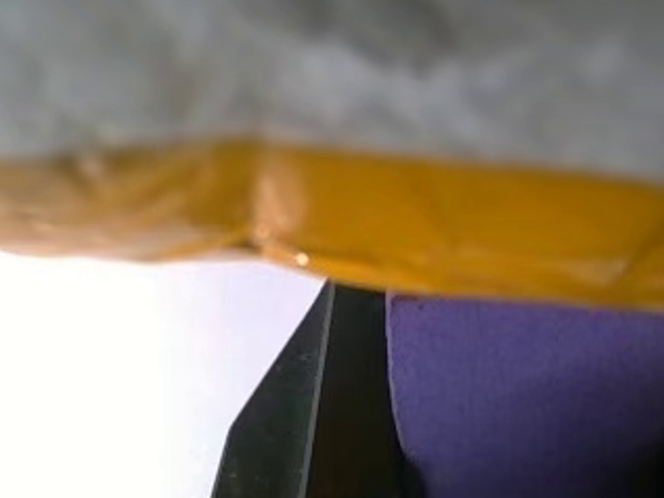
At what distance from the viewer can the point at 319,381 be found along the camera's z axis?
0.066 m

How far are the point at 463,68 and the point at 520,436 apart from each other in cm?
3.5

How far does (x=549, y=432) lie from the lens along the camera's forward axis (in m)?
0.065

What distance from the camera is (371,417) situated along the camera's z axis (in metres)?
0.064

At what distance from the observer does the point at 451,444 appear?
0.217 ft

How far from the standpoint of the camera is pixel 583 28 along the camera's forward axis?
3.8 cm

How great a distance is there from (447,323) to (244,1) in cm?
2.9

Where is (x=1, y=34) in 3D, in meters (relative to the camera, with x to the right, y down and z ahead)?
(-0.017, -0.011, 0.043)

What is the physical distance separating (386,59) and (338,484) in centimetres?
3.4

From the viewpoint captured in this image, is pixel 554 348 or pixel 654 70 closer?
pixel 654 70

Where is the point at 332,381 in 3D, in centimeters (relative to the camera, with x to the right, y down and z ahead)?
(0.0, 1.0, 6.6)

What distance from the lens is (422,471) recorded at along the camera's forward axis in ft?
0.223

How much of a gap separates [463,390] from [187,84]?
0.032 m

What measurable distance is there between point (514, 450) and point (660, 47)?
39mm

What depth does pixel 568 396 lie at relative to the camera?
6.2 cm

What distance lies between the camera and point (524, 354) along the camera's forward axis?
0.196 feet

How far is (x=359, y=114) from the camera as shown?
0.143 feet

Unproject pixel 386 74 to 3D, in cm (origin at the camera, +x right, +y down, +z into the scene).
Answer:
(0.3, -0.9, 4.1)

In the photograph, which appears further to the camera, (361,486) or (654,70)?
(361,486)
